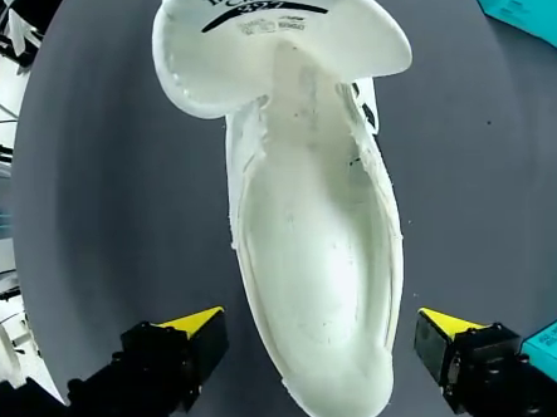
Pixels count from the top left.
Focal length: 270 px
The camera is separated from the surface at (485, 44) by 18.9 cm.
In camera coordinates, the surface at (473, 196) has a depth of 19.0 cm.
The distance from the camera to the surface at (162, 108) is 20.9 cm.
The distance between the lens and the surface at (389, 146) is 19.6 cm.
